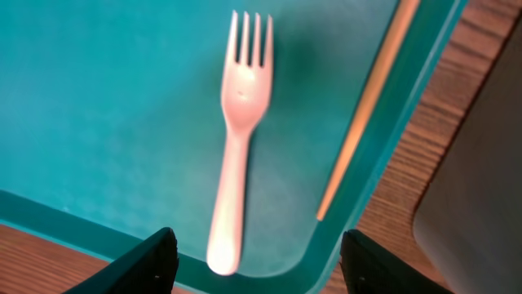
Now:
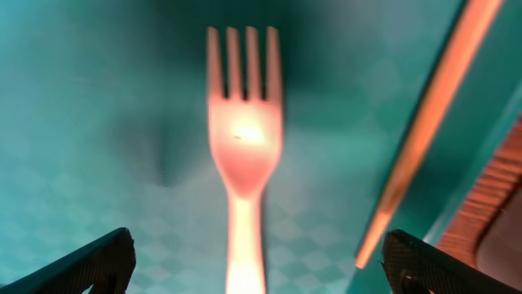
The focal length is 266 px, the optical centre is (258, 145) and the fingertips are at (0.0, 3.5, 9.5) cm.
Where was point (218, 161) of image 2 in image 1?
[224, 108]
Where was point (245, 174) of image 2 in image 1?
[241, 119]
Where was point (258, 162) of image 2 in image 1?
[251, 112]
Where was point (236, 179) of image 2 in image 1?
[235, 122]
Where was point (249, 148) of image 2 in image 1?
[247, 101]
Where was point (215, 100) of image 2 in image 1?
[230, 62]
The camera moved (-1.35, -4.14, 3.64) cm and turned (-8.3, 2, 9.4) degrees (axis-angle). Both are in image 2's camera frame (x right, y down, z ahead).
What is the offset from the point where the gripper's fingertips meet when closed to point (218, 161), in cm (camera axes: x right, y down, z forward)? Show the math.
Same point in image 1: (224, 108)
Lens distortion: small
Without the rotation = (224, 108) rotated by (8.3, -2, -9.4) degrees = (204, 75)
Disparity in y = 75 - 161 = -86 px
Pixels from centre = 75 - 145 = -70 px
Depth = (focal length * move down - pixels from centre * move ahead) / disparity = (266 * (-4.14) - (-70) * 3.64) / (-86) = (-1101.24 - (-254.8)) / (-86) = -846.44 / (-86) = 9.8 cm
Right of the camera = (x - centre x) * depth / focal length = (218 - 258) * 9.8 / 266 = -1.5 cm
Down from the camera = (y - centre y) * depth / focal length = (161 - 145) * 9.8 / 266 = 0.6 cm
From the fingertips = (right, down, depth) - fingertips = (-1.5, 0.6, 9.8) - (0.0, 3.5, 9.5) = (-1.5, -2.9, 0.3) cm
Is that point where the fingertips would close? no
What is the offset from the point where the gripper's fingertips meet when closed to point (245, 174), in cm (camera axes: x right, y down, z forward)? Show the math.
Same point in image 1: (241, 119)
Lens distortion: small
Without the rotation = (241, 119) rotated by (8.3, -2, -9.4) degrees = (224, 83)
Disparity in y = 83 - 174 = -91 px
Pixels from centre = 83 - 145 = -62 px
Depth = (focal length * move down - pixels from centre * move ahead) / disparity = (266 * (-4.14) - (-62) * 3.64) / (-91) = (-1101.24 - (-225.68)) / (-91) = -875.56 / (-91) = 9.6 cm
Right of the camera = (x - centre x) * depth / focal length = (245 - 258) * 9.6 / 266 = -0.5 cm
Down from the camera = (y - centre y) * depth / focal length = (174 - 145) * 9.6 / 266 = 1.0 cm
From the fingertips = (right, down, depth) - fingertips = (-0.5, 1.0, 9.6) - (0.0, 3.5, 9.5) = (-0.5, -2.5, 0.1) cm
Is that point where the fingertips would close? no
